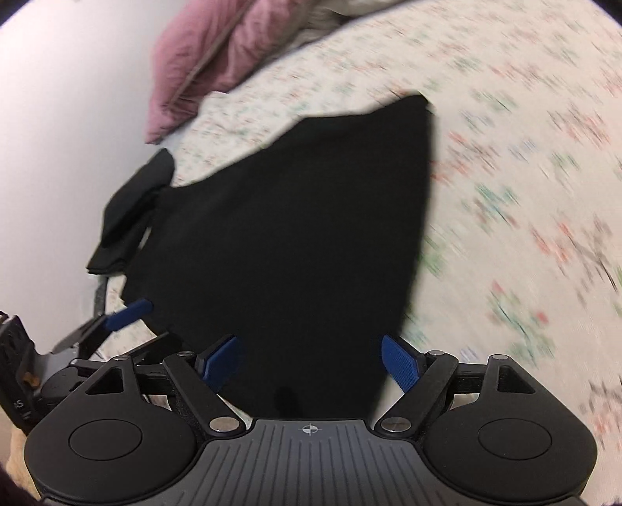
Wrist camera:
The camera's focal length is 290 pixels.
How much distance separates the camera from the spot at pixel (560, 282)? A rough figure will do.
Approx. 12 centimetres.
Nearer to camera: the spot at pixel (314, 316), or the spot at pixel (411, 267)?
The spot at pixel (411, 267).
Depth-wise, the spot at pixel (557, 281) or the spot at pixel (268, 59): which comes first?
The spot at pixel (557, 281).
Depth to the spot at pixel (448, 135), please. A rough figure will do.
Approx. 21 centimetres.
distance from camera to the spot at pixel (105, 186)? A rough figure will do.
Approx. 107 centimetres.
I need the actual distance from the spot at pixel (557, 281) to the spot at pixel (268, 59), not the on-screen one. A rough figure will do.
Approx. 79 centimetres.
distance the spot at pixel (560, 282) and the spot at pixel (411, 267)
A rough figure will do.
Approx. 10 centimetres.
